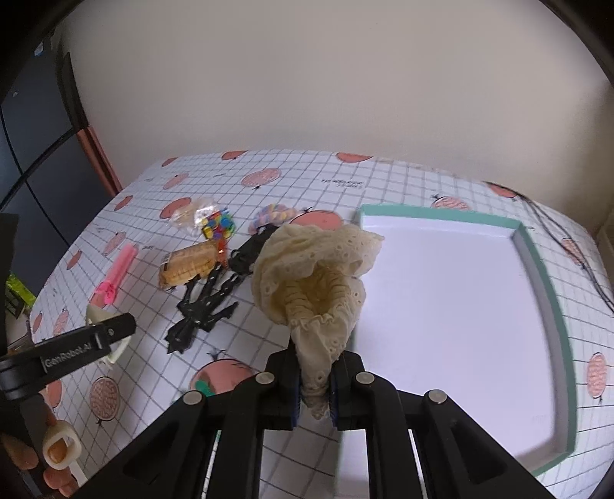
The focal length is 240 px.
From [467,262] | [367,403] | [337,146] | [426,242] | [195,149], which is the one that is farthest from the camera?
[195,149]

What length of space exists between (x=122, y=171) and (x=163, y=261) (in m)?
1.366

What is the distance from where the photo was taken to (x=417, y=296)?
0.701 feet

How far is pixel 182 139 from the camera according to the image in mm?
620

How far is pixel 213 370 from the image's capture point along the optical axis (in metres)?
0.196

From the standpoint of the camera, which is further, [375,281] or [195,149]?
[195,149]

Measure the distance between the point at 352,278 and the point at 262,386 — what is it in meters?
0.063

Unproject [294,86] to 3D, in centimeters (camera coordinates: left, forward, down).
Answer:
(3.6, 38.7, -39.0)

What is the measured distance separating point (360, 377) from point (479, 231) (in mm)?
281

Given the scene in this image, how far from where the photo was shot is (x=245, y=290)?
0.816 feet

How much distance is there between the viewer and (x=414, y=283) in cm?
22.3

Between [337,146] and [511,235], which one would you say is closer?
[511,235]

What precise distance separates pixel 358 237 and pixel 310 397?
7.6 centimetres

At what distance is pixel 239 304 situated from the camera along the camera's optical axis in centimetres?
23.9

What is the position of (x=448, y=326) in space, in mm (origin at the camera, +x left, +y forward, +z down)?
(-128, 189, 52)

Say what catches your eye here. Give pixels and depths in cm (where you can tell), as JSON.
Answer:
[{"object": "black toy", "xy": [204, 307], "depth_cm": 21.5}, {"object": "cracker pack", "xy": [187, 262], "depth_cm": 25.6}, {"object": "green-rimmed tray", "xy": [541, 270]}, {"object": "pink clip", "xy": [116, 274], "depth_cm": 27.6}]

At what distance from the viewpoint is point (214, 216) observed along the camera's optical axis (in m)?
0.286

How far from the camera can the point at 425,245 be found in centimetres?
25.1
